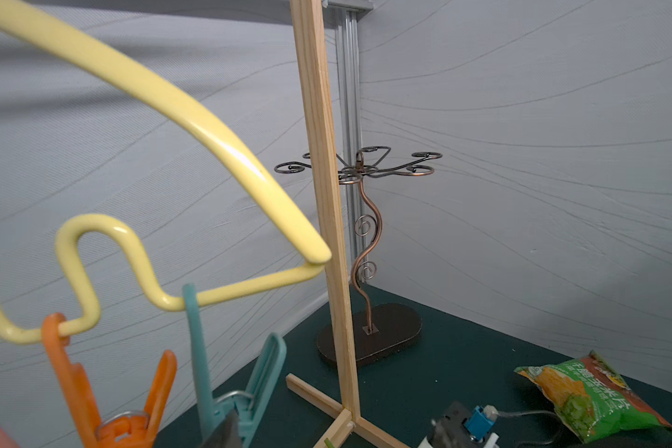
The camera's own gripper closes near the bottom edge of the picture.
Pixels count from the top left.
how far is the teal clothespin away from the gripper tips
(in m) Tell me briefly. Roughly 0.058 m.
